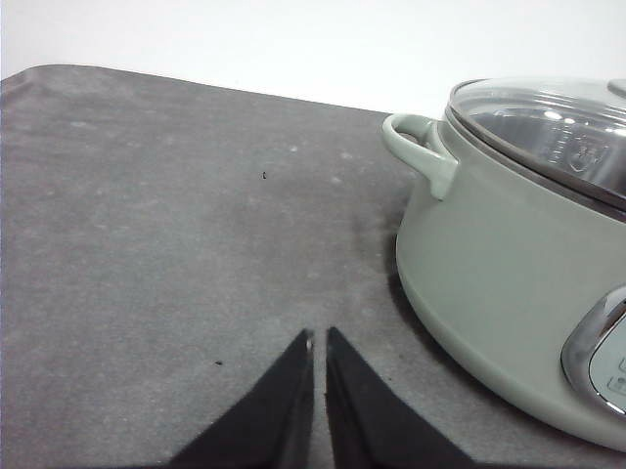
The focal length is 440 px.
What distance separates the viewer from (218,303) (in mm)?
298

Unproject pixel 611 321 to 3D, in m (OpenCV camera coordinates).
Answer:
(0.122, 0.038, 0.191)

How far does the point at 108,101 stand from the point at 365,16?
1.248 ft

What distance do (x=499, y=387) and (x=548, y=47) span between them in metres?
0.636

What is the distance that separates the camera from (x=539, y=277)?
20.8cm

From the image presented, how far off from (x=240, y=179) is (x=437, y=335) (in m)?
0.268

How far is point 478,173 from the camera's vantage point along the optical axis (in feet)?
0.748

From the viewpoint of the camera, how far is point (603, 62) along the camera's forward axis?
2.327 feet

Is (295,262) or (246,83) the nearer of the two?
(295,262)

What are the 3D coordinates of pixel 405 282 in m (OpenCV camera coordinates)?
(0.054, 0.033, 0.301)

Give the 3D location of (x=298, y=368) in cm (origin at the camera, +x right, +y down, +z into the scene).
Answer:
(-0.6, 3.1, 10.1)

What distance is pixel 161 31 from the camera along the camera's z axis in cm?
66.0

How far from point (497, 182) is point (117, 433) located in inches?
8.66

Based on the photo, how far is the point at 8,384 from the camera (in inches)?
8.87

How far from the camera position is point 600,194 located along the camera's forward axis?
18.7cm

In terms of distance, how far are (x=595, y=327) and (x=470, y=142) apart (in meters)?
0.107

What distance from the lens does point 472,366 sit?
0.832ft

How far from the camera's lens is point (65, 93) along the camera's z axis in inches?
22.69

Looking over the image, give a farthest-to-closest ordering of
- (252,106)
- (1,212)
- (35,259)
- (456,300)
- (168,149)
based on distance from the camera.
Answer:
(252,106) → (168,149) → (1,212) → (35,259) → (456,300)

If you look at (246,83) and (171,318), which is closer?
(171,318)

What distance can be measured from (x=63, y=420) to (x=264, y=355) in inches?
4.16

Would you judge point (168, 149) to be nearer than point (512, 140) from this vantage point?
No

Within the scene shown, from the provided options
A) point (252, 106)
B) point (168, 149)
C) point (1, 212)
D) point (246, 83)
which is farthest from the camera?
point (246, 83)
